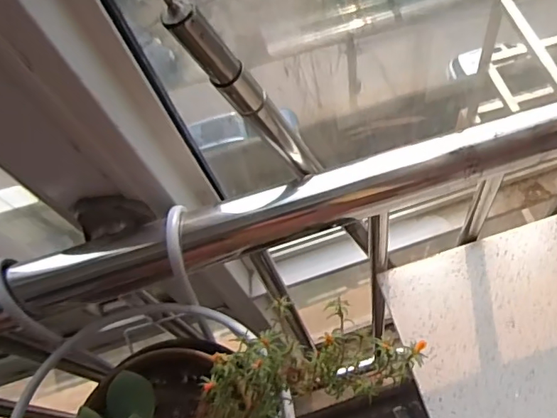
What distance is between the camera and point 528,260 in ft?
1.856

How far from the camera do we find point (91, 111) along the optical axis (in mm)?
373

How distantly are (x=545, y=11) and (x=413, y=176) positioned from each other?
1803 millimetres

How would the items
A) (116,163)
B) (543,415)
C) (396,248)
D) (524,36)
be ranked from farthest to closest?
(524,36) → (396,248) → (543,415) → (116,163)

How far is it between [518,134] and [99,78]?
1.062 feet

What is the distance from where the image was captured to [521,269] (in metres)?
0.562

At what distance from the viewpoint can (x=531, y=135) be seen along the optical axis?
0.424m

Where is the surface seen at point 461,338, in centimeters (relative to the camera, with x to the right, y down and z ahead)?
(20.3, 14.4, 54.0)

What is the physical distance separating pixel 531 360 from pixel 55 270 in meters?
0.467

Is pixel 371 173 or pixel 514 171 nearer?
pixel 371 173

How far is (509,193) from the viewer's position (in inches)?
27.89

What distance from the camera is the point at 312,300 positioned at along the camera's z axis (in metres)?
1.174

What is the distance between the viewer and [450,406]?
51.0 cm

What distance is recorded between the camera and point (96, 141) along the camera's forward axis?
39.3 centimetres

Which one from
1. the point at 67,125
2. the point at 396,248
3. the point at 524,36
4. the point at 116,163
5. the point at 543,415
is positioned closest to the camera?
the point at 67,125

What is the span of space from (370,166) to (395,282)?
19.4cm

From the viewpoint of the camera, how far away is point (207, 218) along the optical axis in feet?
1.452

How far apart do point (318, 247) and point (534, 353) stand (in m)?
0.327

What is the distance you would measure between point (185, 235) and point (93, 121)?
11.0cm

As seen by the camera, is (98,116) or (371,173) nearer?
(98,116)

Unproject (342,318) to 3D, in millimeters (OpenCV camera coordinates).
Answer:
(153, 253, 1175)

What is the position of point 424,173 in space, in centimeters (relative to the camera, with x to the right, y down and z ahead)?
(12.5, -3.0, 43.0)

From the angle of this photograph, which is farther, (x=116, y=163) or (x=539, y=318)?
(x=539, y=318)
